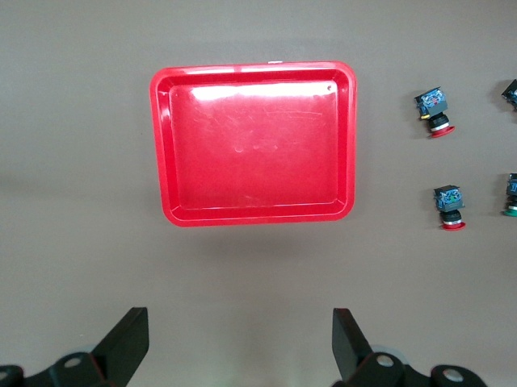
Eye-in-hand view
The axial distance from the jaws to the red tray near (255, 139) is 39.2 cm.
